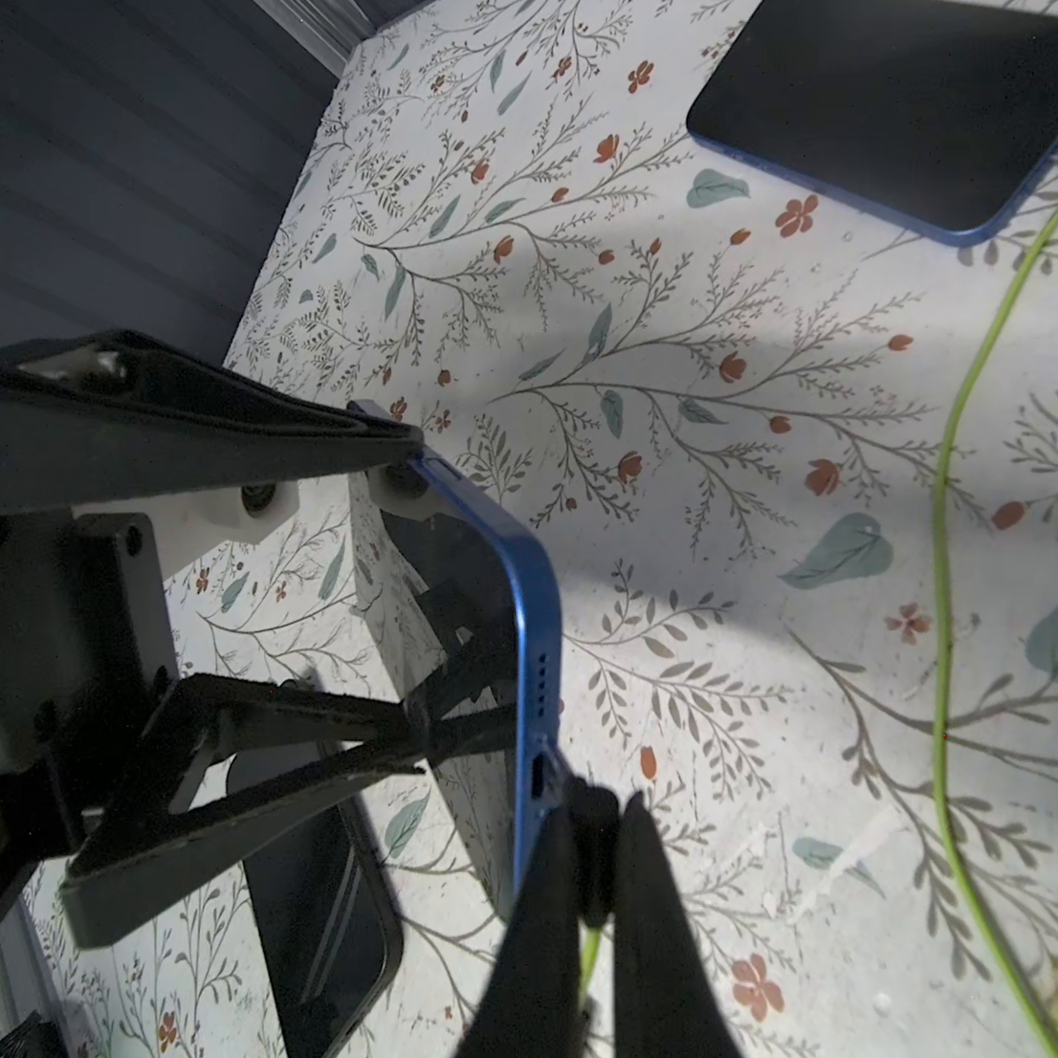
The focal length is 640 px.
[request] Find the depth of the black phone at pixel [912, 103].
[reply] ~22.4 cm
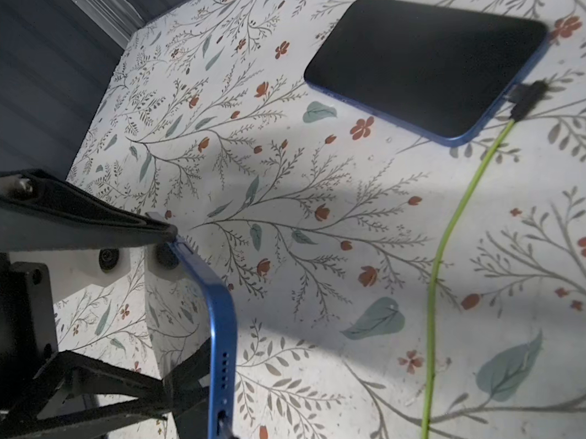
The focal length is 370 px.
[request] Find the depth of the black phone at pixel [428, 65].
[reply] ~22.7 cm
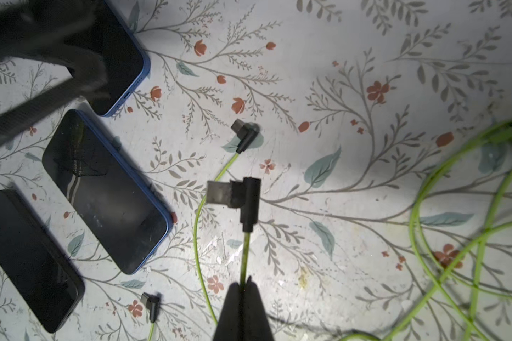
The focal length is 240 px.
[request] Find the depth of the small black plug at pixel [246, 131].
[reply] ~18.1 cm
